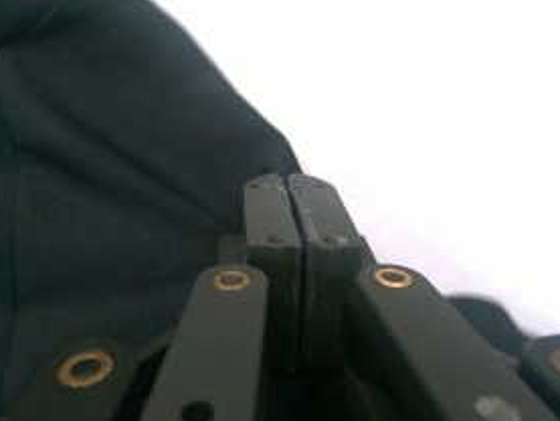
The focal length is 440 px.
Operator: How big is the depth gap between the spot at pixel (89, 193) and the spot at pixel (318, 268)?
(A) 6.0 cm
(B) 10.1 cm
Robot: (A)
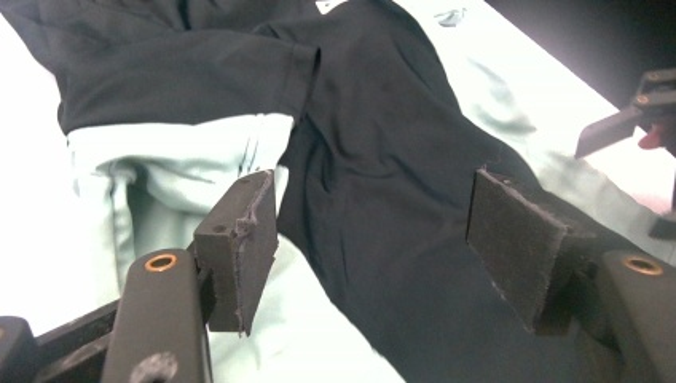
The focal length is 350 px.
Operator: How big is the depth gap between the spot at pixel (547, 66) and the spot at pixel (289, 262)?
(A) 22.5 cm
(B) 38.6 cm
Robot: (A)
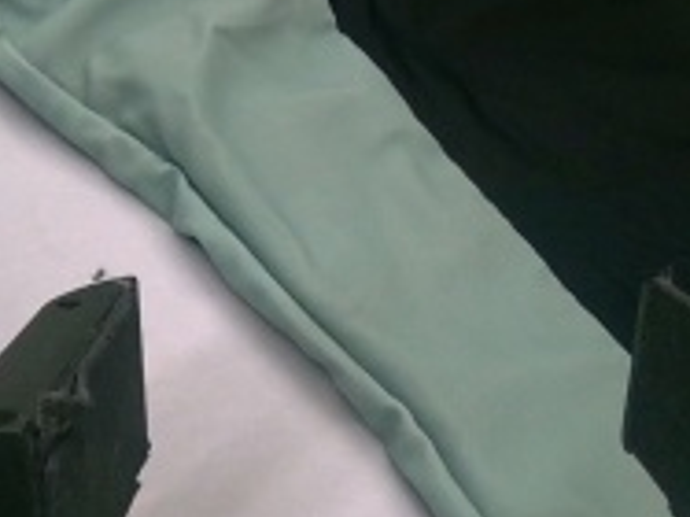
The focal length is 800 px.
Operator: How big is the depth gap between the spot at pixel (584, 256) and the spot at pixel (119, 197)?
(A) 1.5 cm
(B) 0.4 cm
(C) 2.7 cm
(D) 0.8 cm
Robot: (C)
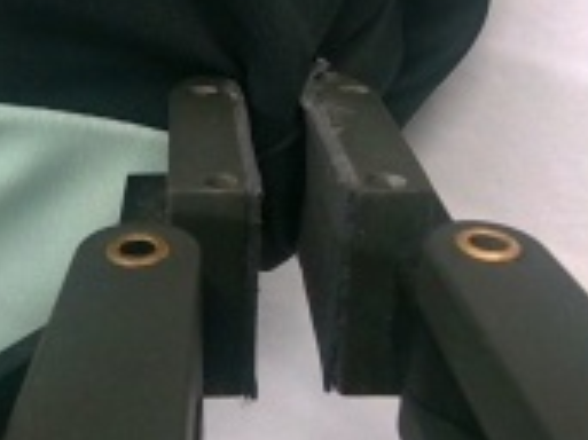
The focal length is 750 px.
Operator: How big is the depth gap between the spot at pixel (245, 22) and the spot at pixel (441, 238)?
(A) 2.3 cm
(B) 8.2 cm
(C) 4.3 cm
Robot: (A)
